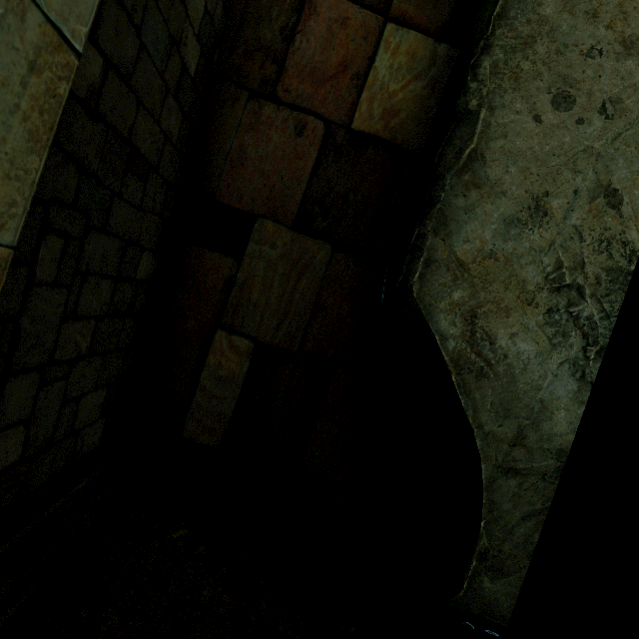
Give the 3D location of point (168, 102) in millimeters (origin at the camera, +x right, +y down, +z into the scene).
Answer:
(-1169, -1678, 2469)

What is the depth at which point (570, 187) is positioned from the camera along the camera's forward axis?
8.46 ft

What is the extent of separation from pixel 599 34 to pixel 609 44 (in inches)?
4.6

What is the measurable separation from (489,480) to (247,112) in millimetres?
4089

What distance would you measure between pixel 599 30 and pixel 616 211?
4.90 feet

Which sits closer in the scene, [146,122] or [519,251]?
[146,122]

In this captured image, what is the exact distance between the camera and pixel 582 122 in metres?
2.59

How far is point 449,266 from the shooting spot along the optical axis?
8.91 ft

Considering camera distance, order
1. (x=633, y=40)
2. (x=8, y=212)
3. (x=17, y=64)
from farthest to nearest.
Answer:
(x=633, y=40) → (x=8, y=212) → (x=17, y=64)

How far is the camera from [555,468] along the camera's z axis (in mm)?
2705

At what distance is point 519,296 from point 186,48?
3338 millimetres

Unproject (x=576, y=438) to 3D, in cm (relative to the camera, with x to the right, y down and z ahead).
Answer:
(104, 48, 129)

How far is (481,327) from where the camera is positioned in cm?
268

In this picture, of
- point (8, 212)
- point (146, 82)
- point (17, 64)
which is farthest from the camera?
point (146, 82)

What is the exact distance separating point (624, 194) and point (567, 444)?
2092 millimetres

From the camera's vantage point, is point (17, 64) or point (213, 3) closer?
point (17, 64)

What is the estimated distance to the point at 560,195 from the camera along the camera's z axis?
8.49 feet

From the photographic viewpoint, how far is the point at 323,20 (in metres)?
3.16

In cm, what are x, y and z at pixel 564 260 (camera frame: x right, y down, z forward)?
(198, -48, 258)

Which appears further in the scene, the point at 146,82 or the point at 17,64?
the point at 146,82

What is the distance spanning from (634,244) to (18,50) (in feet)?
12.2

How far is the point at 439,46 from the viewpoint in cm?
325

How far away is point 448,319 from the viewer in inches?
106
